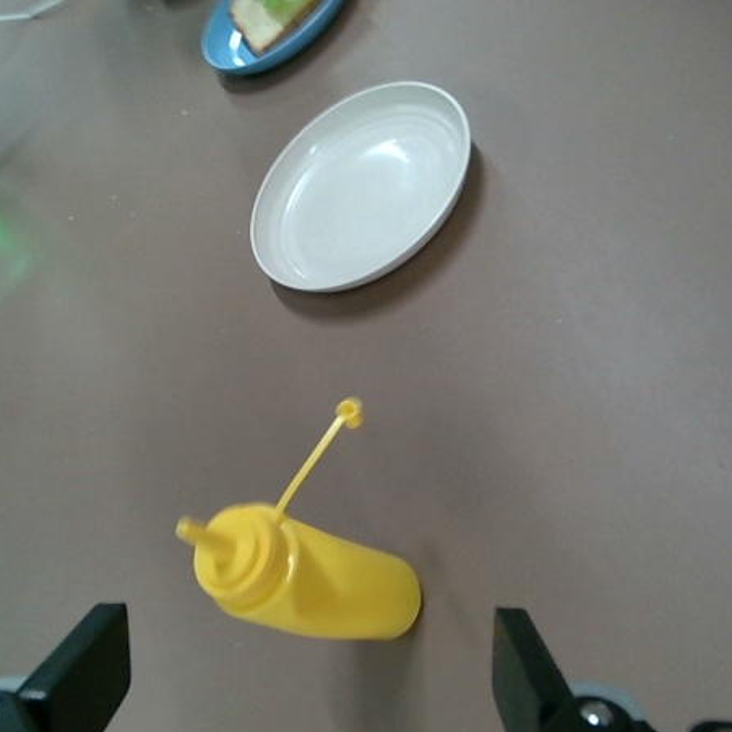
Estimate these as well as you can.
Please say whether the yellow squeeze bottle lies to the right of the robot's hand. Answer in JSON.
Answer:
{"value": false}
With 2 in more along my pointing direction, would I still be short of the yellow squeeze bottle? Answer in JSON.
Answer:
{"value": true}
